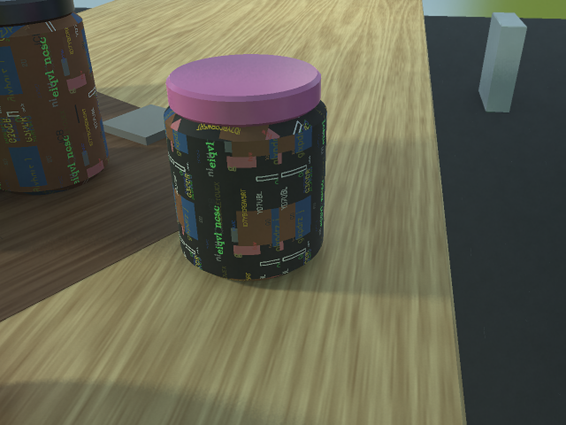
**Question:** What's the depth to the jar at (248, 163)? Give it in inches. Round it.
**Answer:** 10

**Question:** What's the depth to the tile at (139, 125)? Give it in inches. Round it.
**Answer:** 19

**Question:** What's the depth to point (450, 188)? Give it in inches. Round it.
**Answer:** 71

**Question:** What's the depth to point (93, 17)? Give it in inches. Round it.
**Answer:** 39

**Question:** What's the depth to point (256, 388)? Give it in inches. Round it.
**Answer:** 9

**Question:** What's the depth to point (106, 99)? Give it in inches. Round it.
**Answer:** 22

